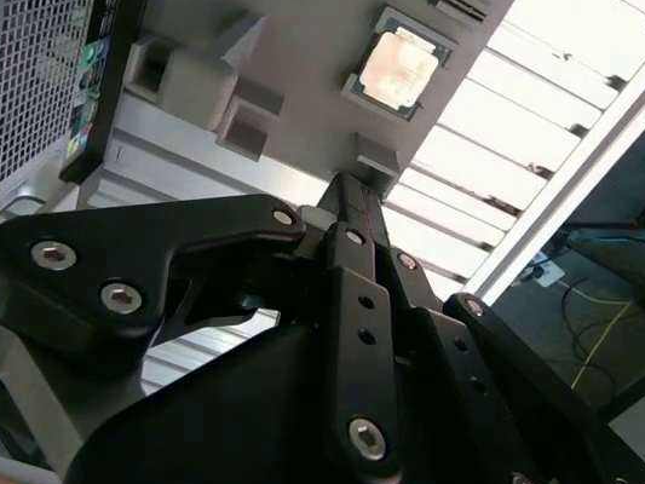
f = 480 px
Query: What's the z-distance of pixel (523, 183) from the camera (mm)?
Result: I'd estimate 385 mm.
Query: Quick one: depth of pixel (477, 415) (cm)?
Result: It's 7.7 cm away.
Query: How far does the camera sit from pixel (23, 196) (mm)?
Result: I'd say 293 mm.
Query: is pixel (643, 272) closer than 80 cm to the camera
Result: No
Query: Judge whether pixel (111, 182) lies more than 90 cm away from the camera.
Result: No
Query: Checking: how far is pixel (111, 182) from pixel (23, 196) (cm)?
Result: Looks like 10.5 cm.
